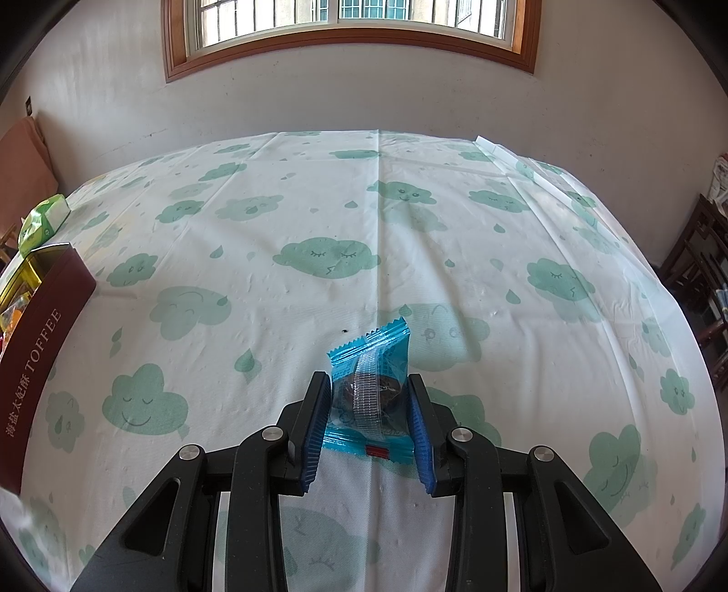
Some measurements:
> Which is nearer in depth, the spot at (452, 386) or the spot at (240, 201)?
The spot at (452, 386).
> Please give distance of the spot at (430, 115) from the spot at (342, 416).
111.2 centimeters.
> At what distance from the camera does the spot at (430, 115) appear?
85.9 centimeters.
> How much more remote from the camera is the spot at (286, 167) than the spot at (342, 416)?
19.7 centimeters.
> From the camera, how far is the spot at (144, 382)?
12.2 centimeters.
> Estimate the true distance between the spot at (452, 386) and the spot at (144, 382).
17.2 centimeters.
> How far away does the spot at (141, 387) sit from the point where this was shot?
11.9 centimeters.
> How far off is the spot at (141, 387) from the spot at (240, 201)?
19.7 centimeters.
